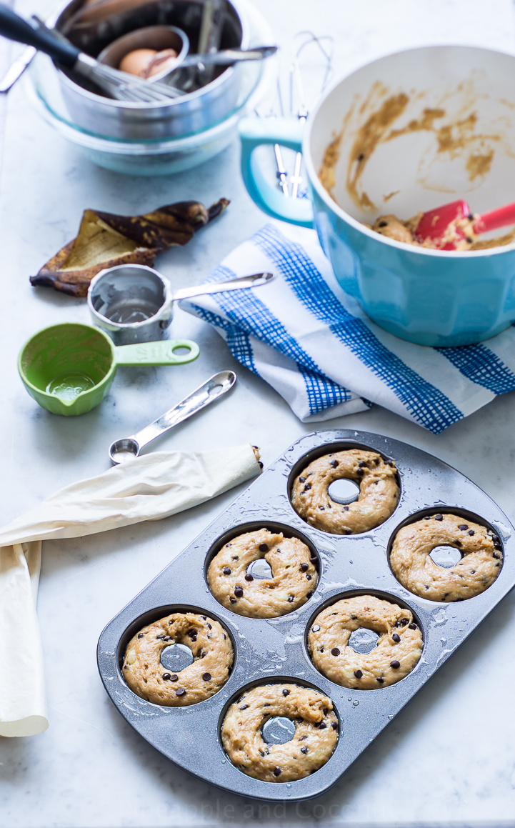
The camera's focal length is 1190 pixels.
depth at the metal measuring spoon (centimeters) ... 87.5
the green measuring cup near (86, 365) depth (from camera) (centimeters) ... 89.1
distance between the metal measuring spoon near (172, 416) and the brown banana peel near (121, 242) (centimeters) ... 17.4
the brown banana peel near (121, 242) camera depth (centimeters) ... 96.5
